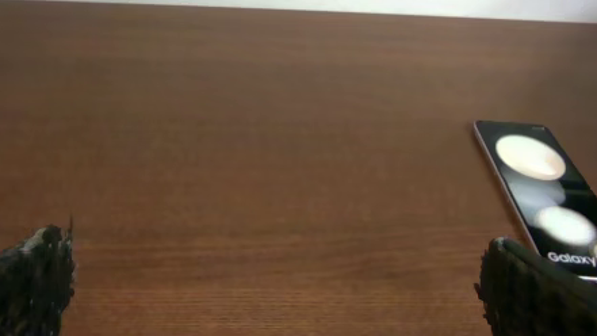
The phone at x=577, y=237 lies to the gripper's right.
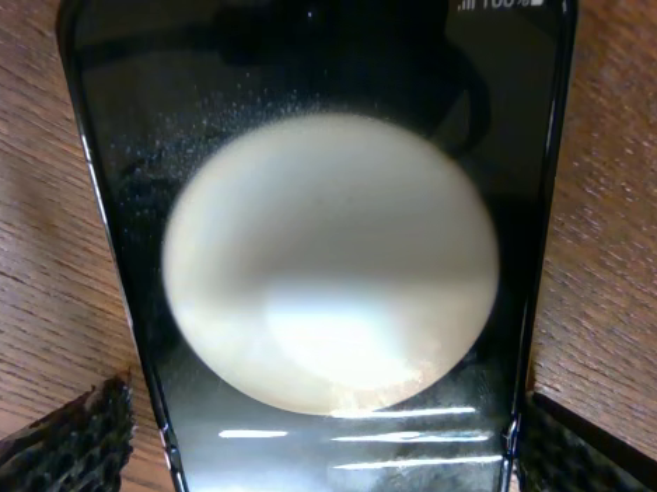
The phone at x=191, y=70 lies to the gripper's left.
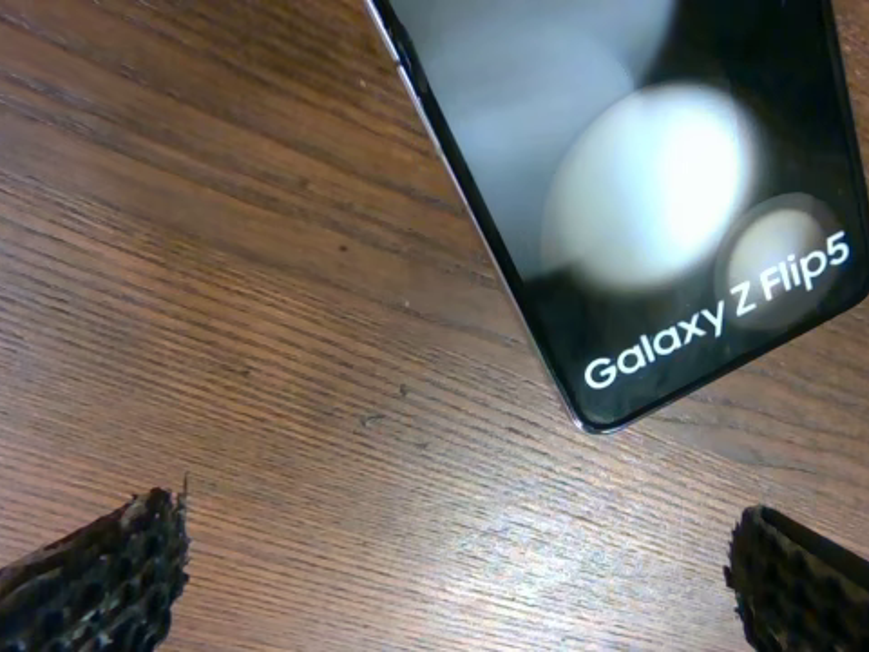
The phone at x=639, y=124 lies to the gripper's right.
